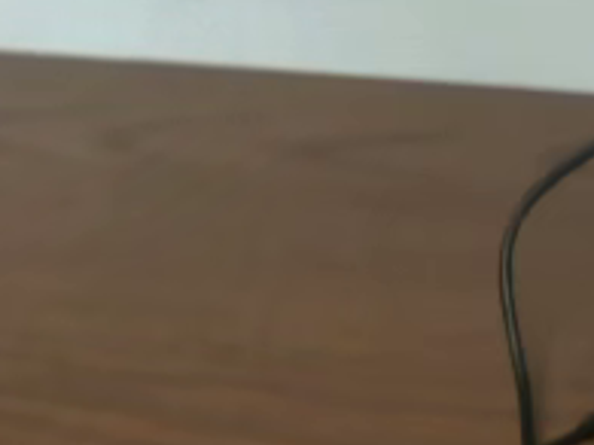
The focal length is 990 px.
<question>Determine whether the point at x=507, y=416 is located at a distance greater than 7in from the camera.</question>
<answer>yes</answer>
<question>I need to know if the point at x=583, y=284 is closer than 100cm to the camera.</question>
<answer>yes</answer>
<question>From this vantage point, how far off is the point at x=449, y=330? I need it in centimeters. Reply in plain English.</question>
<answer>The distance between the lens and the point at x=449, y=330 is 40.8cm.</answer>
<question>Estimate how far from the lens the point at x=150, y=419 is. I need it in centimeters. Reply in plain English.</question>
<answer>The depth of the point at x=150, y=419 is 37.6cm.</answer>
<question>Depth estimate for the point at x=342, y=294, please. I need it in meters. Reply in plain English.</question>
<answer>The distance between the lens and the point at x=342, y=294 is 0.435m.</answer>
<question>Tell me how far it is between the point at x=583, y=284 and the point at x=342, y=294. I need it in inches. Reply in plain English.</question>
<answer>The distance of the point at x=583, y=284 from the point at x=342, y=294 is about 4.2in.</answer>
